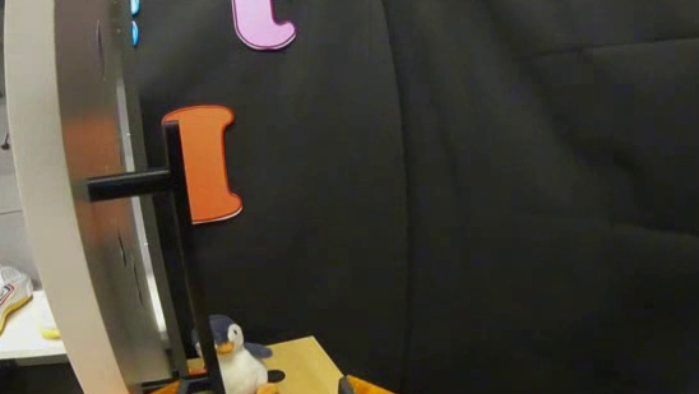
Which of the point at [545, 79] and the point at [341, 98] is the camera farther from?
point at [341, 98]
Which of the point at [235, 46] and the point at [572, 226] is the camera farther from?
point at [235, 46]
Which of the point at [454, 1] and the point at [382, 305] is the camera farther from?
point at [382, 305]
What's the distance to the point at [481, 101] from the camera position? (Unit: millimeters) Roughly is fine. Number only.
918
